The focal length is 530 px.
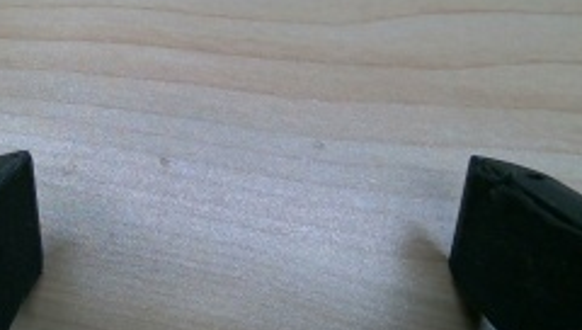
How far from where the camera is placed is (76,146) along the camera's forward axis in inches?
4.18

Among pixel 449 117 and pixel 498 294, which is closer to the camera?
pixel 498 294

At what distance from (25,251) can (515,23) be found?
12.5 cm

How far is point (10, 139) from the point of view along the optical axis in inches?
4.12

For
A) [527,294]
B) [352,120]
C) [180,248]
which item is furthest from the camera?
[352,120]

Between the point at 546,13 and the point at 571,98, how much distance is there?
26 mm

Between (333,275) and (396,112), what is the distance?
41mm

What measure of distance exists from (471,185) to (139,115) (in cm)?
6.7

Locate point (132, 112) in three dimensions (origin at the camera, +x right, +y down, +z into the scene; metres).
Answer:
(-0.035, -0.012, 0.112)

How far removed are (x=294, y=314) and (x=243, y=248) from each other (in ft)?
0.050

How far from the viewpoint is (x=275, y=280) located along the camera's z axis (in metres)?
0.100

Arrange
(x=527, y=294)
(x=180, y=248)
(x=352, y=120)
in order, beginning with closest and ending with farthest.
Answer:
1. (x=527, y=294)
2. (x=180, y=248)
3. (x=352, y=120)

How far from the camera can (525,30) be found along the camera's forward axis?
0.140 metres

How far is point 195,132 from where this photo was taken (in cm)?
11.2

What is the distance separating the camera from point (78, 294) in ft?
0.304

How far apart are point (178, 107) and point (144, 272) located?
38 mm

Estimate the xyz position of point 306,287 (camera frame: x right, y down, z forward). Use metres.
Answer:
(0.003, 0.023, 0.101)

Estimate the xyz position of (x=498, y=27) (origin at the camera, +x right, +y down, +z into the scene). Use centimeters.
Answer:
(5.0, -3.4, 13.9)

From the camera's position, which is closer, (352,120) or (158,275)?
(158,275)

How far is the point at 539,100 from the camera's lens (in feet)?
0.428

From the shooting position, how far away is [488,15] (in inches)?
5.55

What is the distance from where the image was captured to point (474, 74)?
0.431ft
